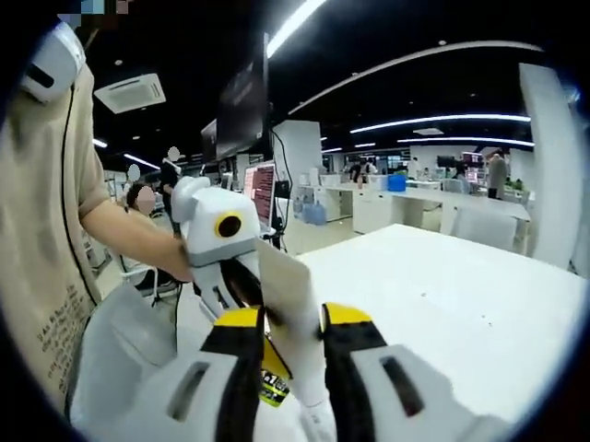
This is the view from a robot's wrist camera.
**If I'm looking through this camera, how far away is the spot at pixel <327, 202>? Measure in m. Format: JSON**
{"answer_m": 3.78}

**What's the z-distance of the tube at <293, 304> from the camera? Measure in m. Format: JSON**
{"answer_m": 0.09}

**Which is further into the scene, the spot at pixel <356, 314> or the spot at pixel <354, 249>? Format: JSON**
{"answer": "spot at pixel <354, 249>"}

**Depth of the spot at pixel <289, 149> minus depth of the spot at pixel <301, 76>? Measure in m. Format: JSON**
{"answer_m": 1.78}

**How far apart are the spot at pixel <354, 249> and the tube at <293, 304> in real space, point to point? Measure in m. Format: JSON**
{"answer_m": 0.74}

